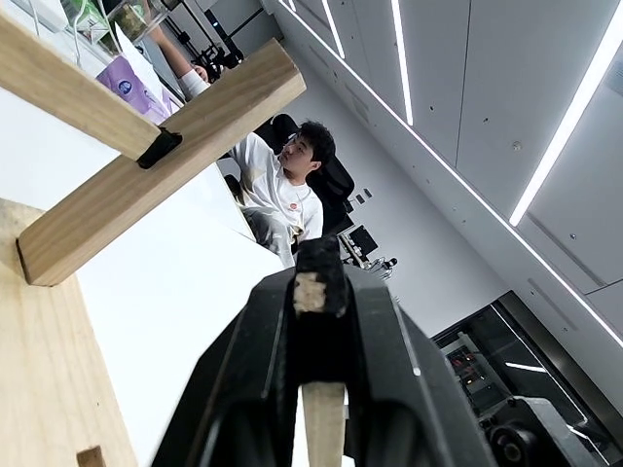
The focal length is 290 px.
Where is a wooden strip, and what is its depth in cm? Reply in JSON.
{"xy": [49, 82], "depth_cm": 12.5}
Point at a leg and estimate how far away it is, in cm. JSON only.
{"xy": [267, 223], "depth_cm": 92.3}
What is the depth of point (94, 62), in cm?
52.4
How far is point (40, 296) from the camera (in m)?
0.177
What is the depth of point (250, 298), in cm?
7.3
